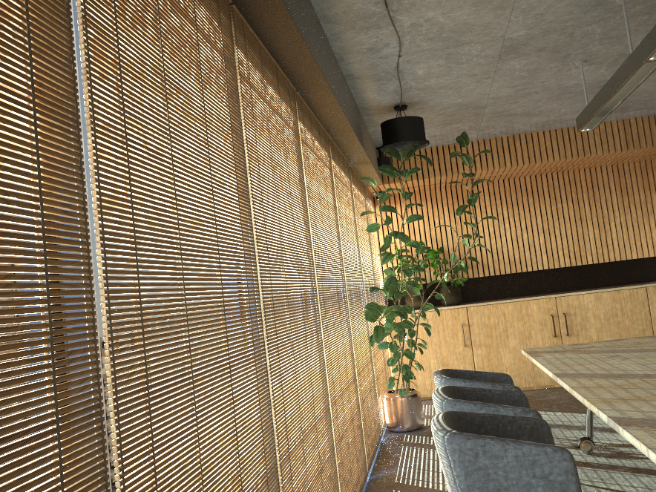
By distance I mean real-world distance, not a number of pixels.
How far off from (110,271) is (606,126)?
8.35 meters

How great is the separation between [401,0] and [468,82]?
213cm

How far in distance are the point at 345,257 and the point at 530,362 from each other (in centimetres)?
429

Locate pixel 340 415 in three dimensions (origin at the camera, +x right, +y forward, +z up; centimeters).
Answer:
(9, 475, -121)

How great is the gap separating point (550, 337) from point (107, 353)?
8409 mm

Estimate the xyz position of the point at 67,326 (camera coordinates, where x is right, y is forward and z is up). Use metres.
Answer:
(-0.62, 1.58, -0.19)

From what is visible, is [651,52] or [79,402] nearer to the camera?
[79,402]

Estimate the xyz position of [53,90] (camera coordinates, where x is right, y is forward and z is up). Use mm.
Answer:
(-623, 1504, 354)

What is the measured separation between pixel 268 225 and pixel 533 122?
5893 millimetres

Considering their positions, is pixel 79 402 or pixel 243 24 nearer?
pixel 79 402

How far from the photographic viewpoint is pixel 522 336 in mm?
9193

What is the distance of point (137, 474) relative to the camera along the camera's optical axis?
1.68 m

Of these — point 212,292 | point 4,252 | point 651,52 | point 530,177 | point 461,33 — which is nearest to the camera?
point 4,252

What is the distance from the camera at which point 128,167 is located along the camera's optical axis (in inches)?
72.2

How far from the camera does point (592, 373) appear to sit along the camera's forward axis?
425cm

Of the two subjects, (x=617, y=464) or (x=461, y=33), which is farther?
(x=617, y=464)

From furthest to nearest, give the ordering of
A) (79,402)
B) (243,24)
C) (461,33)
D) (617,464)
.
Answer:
(617,464)
(461,33)
(243,24)
(79,402)

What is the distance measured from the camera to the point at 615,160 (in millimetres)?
9282

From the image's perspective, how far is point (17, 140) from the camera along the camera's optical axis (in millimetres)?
1350

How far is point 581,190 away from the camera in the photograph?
974 centimetres

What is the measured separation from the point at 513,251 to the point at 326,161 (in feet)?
16.9

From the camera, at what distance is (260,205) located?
3.24 metres

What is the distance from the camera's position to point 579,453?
5780 mm
